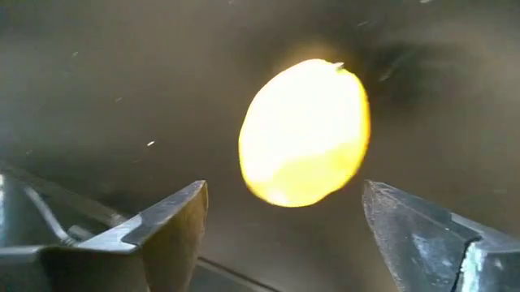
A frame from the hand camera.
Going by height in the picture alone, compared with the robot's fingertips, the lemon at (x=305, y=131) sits higher.
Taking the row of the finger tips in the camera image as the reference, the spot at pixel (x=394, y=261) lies below it.
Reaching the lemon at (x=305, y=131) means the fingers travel 0.01 meters to the right, 0.02 meters up and 0.01 meters forward.
